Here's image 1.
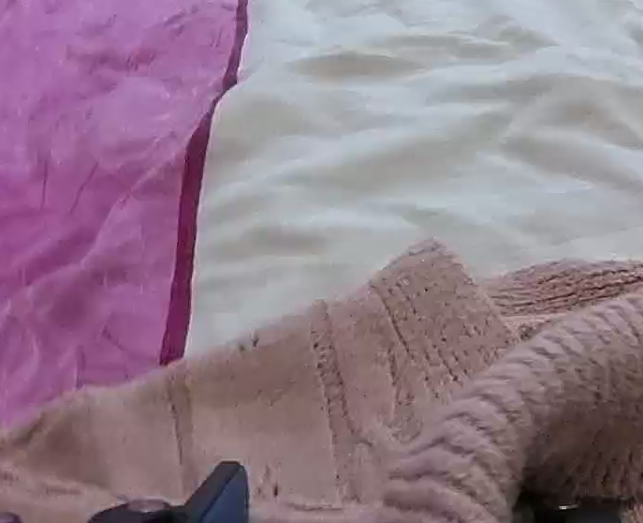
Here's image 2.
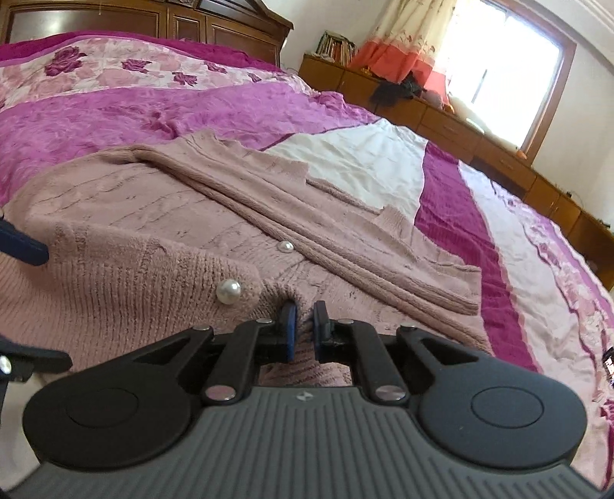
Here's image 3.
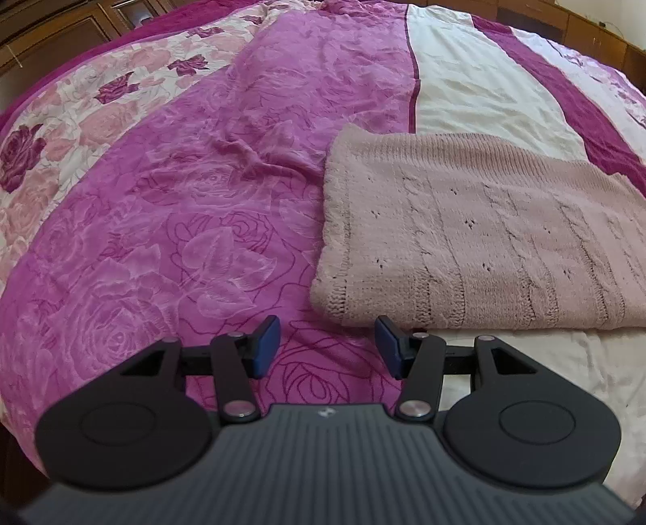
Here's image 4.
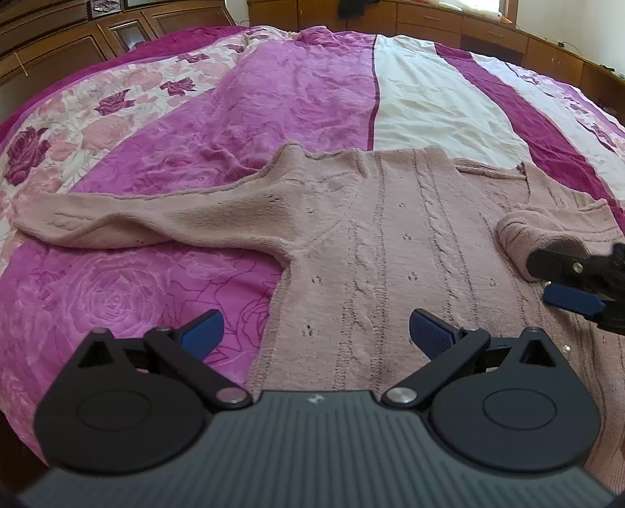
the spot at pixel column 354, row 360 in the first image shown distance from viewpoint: 203mm
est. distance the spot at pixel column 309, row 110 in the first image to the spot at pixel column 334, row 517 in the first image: 216mm
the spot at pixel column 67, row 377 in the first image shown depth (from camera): 234mm
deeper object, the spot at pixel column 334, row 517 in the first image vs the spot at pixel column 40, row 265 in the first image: the spot at pixel column 40, row 265 in the first image
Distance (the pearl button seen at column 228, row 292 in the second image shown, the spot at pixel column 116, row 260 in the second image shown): 65mm
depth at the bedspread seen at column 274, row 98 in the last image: 470mm
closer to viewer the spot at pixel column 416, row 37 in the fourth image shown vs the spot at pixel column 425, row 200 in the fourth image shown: the spot at pixel column 425, row 200 in the fourth image shown
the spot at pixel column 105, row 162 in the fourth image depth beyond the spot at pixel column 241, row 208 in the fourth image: 103mm
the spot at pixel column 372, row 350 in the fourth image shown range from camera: 172mm
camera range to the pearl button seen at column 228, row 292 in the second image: 134mm
